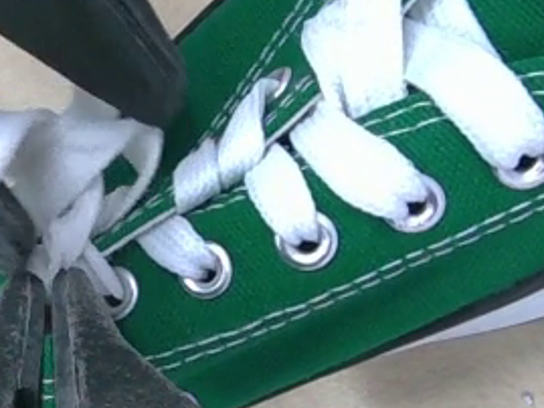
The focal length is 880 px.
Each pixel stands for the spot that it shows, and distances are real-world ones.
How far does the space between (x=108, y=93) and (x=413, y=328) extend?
0.066 m

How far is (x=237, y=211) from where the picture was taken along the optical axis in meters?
0.148

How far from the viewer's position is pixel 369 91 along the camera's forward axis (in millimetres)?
148

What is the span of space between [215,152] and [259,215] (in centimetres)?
1.5

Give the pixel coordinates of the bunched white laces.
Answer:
[31,170]

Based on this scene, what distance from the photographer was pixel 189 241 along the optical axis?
0.484 ft

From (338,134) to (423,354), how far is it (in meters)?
0.066

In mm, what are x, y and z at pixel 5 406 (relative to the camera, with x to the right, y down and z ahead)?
(-26, 20, 83)

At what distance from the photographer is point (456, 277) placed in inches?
6.01

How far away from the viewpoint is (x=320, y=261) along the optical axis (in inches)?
5.69

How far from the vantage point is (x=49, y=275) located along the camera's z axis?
13.7 cm

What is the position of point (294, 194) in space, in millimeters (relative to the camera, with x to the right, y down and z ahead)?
(3, -1, 144)

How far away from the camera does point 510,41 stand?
0.491 ft

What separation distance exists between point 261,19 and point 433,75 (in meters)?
0.047

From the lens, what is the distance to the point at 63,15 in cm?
14.3
